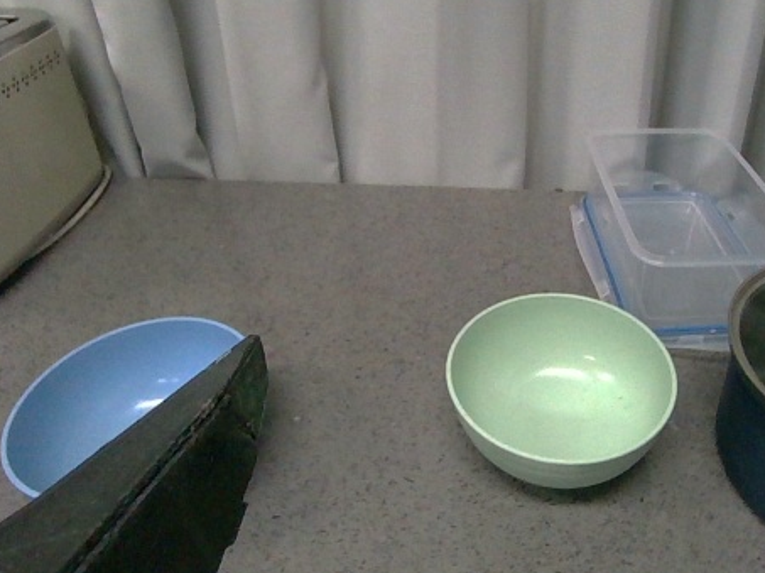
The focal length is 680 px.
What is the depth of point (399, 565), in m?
0.350
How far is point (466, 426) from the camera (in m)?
0.363
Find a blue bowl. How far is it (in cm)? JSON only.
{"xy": [105, 386], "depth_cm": 42.1}
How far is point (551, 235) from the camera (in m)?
0.612
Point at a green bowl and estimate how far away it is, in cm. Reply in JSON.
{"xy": [563, 382], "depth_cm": 44.5}
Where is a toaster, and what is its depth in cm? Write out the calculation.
Position in the image: (19, 166)
Edge pixels: (22, 10), (22, 262)
Span in the image = 262 - 10 = 252 px
Real span ≈ 22.0 cm
Distance from the camera = focal length × real span / span in the image = 680 × 22.0 / 252 = 59.4 cm
